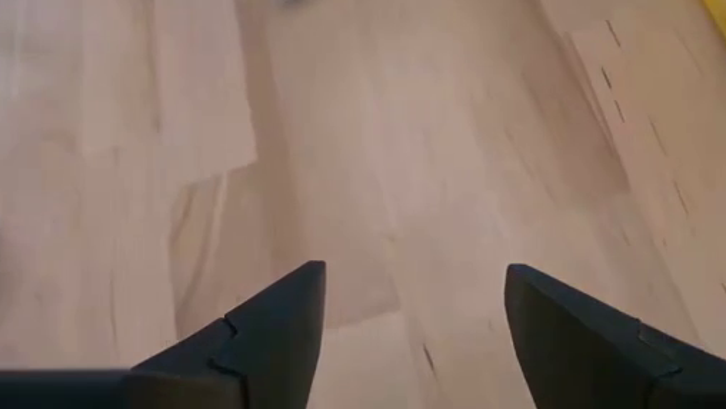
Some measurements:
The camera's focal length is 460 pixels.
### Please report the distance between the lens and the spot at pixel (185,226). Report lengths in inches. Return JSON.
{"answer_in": 8.1}

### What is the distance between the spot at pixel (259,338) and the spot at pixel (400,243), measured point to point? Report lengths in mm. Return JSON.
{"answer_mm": 114}

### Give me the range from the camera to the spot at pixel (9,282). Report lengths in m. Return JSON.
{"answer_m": 0.220}

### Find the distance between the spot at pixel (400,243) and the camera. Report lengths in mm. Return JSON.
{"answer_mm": 179}

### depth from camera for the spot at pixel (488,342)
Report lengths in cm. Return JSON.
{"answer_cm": 16.1}

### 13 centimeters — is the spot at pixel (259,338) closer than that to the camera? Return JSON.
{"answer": true}

